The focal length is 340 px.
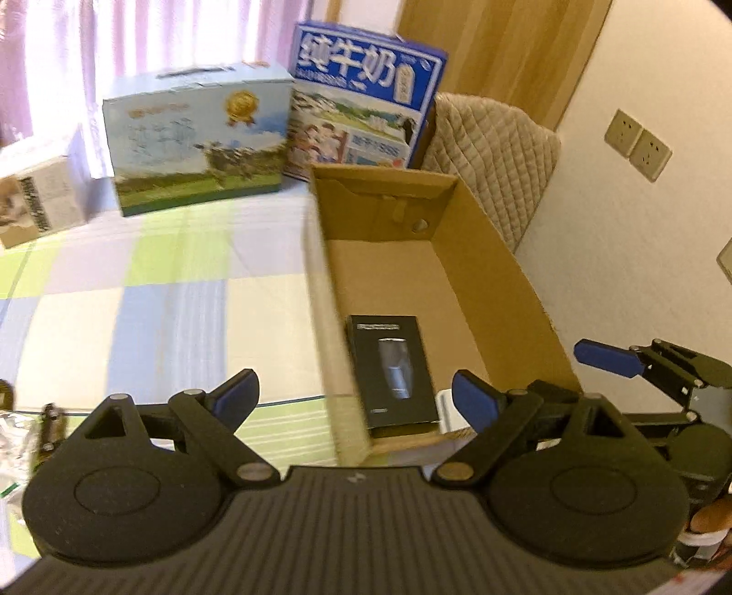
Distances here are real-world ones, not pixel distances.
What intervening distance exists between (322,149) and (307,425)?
1.407ft

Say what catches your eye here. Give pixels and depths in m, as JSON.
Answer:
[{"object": "checked cloth", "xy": [160, 298], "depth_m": 0.384}, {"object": "black shaver box", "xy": [391, 368], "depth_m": 0.340}, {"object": "open cardboard carton", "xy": [498, 293], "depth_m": 0.389}]

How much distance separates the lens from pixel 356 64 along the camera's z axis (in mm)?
418

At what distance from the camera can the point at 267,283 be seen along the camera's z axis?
43.5 cm

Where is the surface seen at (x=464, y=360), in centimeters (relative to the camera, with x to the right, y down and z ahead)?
(14.0, 8.9, 41.8)

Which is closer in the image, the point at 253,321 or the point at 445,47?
the point at 253,321

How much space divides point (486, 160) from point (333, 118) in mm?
365

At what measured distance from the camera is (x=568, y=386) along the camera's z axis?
0.28 m

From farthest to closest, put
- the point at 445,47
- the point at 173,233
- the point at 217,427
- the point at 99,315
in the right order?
the point at 445,47
the point at 173,233
the point at 99,315
the point at 217,427

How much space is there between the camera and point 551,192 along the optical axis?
78.1 cm

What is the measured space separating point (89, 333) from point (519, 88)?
900 mm

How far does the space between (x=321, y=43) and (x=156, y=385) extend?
1.647 ft

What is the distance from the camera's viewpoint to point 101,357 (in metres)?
0.31

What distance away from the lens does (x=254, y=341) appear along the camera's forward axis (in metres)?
0.38

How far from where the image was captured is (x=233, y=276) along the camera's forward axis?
0.43 meters

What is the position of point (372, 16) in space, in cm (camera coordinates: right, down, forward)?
(3.3, -55.5, 52.5)

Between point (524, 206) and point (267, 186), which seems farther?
point (524, 206)

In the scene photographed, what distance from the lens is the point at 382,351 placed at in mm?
350
